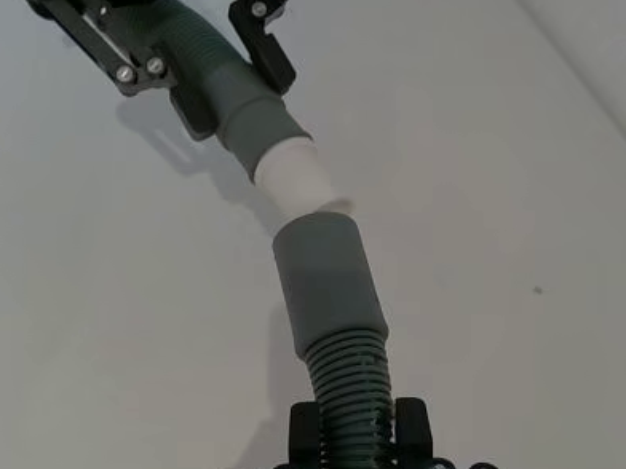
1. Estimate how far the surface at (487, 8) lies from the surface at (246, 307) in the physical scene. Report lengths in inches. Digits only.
13.0
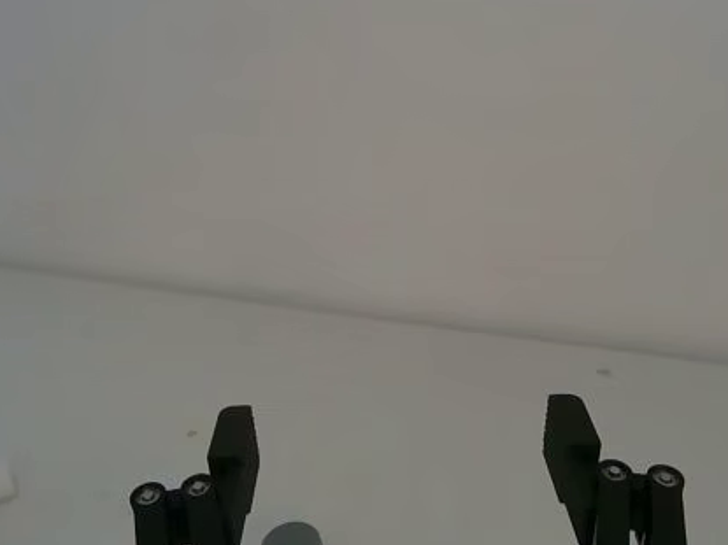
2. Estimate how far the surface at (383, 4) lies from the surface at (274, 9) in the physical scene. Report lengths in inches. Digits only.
2.9
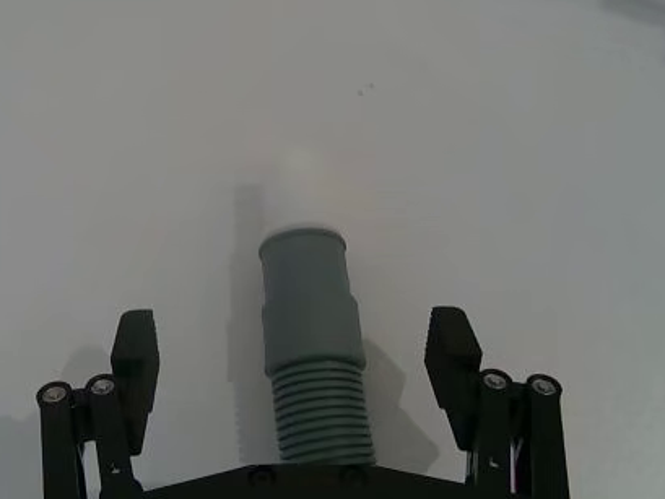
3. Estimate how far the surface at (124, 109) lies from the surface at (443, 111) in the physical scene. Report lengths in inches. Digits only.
4.6
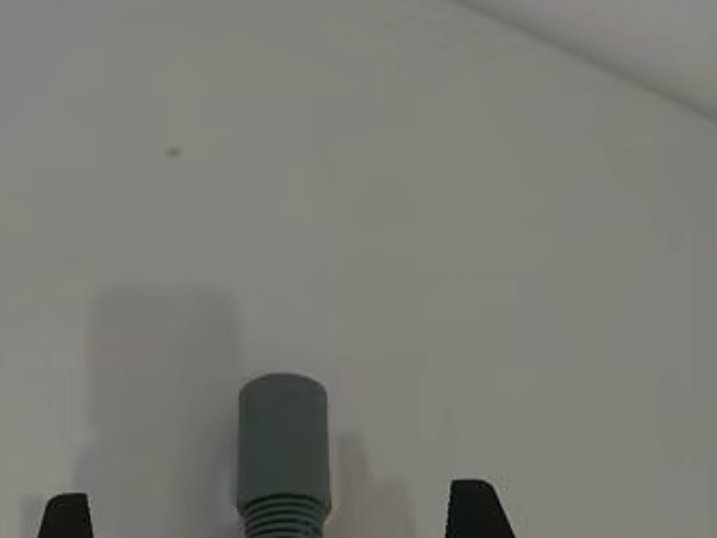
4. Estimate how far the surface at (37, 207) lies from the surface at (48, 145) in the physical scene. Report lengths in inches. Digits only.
1.2
